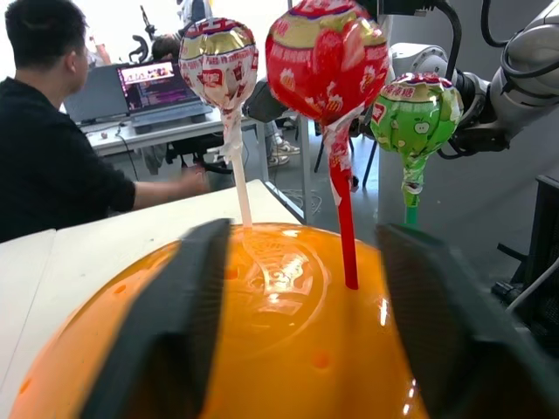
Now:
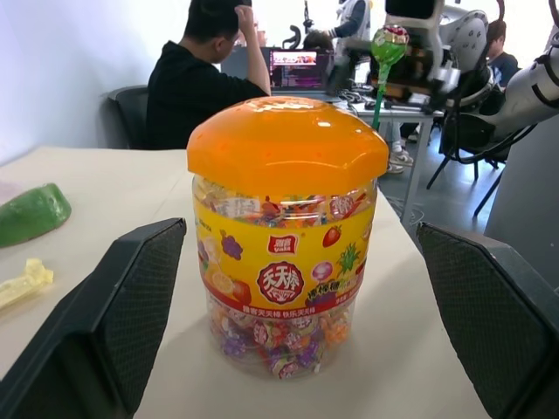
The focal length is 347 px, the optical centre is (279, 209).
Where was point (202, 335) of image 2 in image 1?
out of view
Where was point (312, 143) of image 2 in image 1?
out of view
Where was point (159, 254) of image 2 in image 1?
on the gripper
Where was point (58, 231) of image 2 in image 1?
out of view
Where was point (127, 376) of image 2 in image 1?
on the gripper
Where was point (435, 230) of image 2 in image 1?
on the gripper
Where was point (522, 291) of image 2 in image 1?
on the gripper
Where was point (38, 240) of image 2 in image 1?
out of view
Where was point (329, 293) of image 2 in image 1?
out of view
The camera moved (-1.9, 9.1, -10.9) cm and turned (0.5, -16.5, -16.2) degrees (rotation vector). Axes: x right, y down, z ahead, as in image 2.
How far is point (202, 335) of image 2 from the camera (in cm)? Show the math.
Same point in image 1: out of view, so can't triangulate
Depth by eye: about 30.4 cm
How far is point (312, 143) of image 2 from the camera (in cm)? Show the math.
Same point in image 1: out of view, so can't triangulate
Depth by eye: about 18.8 cm
